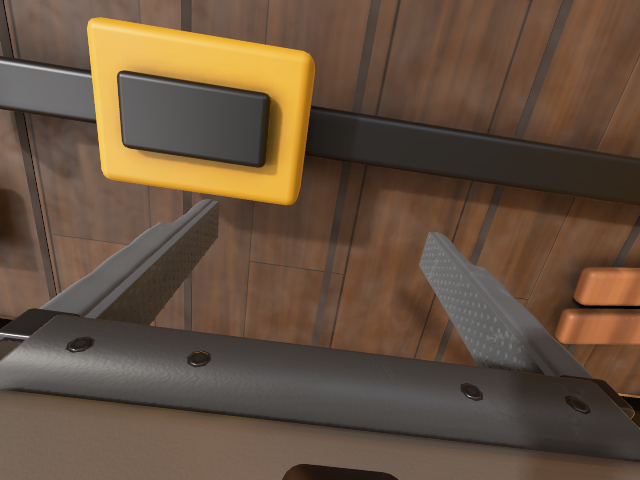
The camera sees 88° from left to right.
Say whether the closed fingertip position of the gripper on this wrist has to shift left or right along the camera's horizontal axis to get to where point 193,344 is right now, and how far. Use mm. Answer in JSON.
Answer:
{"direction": "left", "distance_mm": 29}

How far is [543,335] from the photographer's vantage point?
0.12 metres

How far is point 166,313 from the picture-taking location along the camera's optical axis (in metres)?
0.48

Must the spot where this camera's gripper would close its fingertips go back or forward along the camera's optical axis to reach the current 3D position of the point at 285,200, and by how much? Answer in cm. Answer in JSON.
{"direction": "forward", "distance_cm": 9.8}

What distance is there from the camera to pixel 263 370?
0.07 m

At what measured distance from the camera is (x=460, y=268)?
0.16 metres

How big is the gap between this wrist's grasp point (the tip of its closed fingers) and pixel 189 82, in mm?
164

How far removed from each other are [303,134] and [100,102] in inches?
6.66

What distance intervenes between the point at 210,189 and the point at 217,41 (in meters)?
0.12

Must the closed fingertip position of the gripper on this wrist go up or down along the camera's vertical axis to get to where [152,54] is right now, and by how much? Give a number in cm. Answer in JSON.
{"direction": "up", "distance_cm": 14.2}

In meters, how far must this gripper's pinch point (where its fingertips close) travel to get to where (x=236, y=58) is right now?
0.16

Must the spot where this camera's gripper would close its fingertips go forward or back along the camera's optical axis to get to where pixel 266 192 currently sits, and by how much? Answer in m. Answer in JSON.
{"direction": "forward", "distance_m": 0.094}

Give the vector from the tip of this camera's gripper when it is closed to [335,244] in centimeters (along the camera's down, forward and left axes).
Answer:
(0.9, 22.6, -1.9)

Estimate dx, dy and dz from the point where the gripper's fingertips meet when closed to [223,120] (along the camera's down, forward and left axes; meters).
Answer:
(-0.092, 0.057, 0.079)

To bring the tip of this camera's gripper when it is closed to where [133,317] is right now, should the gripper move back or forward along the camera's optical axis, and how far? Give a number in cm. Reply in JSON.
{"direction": "back", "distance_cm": 9.7}

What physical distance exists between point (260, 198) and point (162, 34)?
146mm

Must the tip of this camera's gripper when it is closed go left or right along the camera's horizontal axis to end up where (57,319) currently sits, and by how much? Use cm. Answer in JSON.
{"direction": "left", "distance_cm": 6.0}

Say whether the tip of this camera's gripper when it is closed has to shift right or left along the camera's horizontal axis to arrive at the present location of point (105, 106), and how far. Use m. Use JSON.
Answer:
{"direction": "left", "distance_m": 0.180}

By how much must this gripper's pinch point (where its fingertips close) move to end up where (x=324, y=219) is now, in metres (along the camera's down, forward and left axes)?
(-0.022, 0.215, -0.004)

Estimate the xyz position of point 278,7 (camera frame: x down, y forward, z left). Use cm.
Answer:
(-23.5, 33.7, 4.2)
